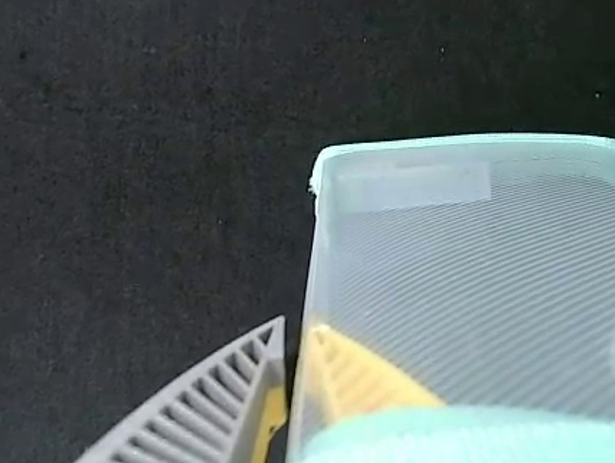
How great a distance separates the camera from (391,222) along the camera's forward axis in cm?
22.8

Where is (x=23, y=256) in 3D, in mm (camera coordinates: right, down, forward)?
(-110, 10, 259)

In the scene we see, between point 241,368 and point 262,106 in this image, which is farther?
point 262,106

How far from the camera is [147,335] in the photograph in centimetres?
26.1

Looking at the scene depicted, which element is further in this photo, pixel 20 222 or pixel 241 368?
pixel 20 222

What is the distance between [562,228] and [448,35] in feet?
0.275

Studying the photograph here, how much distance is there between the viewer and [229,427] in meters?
0.101

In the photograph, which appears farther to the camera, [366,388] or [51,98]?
[51,98]

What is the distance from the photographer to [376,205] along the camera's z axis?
23.4 centimetres

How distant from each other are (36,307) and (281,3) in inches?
5.94

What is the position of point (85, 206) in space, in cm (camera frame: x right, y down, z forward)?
(-8.5, -0.9, 25.6)

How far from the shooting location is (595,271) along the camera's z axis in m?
0.203

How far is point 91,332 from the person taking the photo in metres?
0.262

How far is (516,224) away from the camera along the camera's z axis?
218 mm

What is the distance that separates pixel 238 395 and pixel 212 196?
152mm

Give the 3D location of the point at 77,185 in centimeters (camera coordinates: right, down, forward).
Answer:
(-8.8, -1.8, 25.4)

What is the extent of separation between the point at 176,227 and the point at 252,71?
0.066 meters

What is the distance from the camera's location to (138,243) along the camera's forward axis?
257 millimetres

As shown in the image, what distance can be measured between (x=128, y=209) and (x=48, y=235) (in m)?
0.033

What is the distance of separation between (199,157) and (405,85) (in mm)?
83

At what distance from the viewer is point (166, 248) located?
0.257 metres
